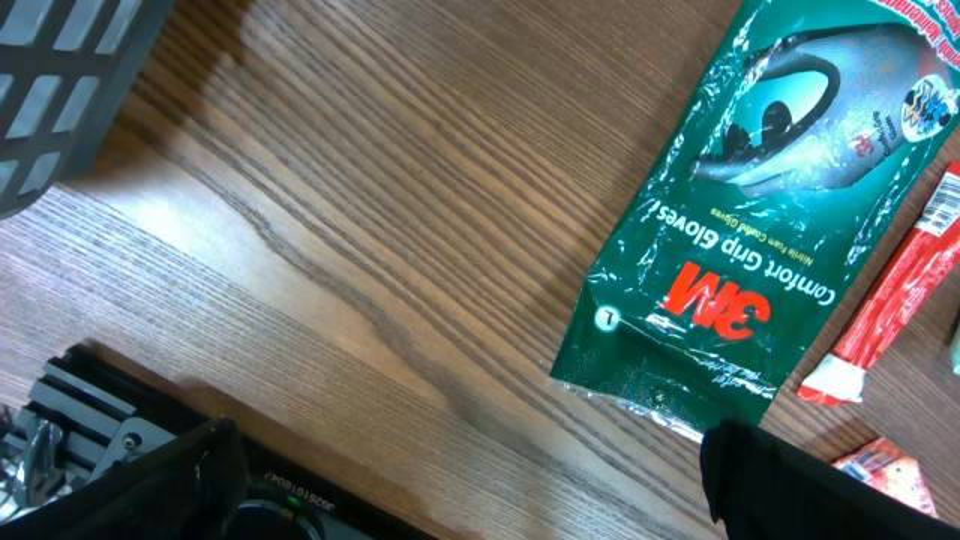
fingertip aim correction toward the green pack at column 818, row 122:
6.5 inches right and 1.3 inches up
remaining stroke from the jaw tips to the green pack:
6.9 inches
